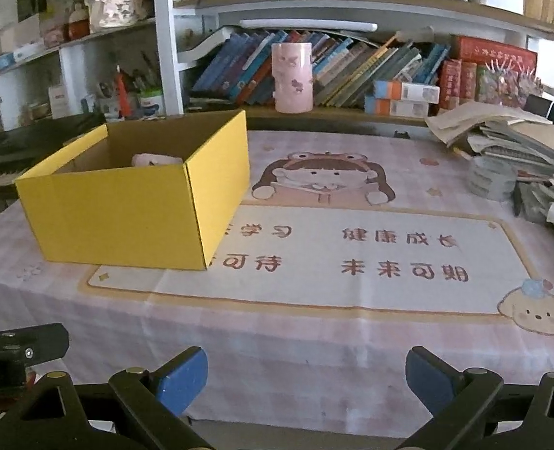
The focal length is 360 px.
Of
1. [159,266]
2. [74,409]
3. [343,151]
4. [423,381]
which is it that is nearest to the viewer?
[74,409]

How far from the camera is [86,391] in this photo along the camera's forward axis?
78mm

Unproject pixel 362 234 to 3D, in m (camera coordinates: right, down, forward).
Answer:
(0.100, 0.011, 0.418)

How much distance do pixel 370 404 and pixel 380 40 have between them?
31.33 inches

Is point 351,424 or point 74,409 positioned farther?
point 351,424

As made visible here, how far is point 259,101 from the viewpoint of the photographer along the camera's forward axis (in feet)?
2.89

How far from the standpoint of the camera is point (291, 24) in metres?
0.76

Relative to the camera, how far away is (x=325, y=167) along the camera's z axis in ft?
1.99

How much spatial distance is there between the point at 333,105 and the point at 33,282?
737 millimetres

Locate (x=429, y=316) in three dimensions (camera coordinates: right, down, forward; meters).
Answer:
(0.137, 0.081, 0.299)

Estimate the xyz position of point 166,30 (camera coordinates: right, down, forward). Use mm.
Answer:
(-266, -466, 748)

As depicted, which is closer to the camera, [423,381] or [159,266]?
[423,381]

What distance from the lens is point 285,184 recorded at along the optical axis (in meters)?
0.55

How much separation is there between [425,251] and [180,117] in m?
0.38

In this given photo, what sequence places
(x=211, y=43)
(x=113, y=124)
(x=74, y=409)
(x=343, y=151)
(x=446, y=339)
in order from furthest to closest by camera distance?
1. (x=211, y=43)
2. (x=343, y=151)
3. (x=113, y=124)
4. (x=446, y=339)
5. (x=74, y=409)

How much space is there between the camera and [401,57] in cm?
75.4

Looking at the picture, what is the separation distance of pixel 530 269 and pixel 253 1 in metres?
0.79

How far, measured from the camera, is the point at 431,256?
1.230 feet

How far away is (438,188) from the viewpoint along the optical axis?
0.53 m

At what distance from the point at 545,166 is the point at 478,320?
1.416ft

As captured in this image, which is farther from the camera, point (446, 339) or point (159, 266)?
point (159, 266)

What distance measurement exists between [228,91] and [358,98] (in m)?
0.33

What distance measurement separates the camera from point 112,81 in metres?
1.05
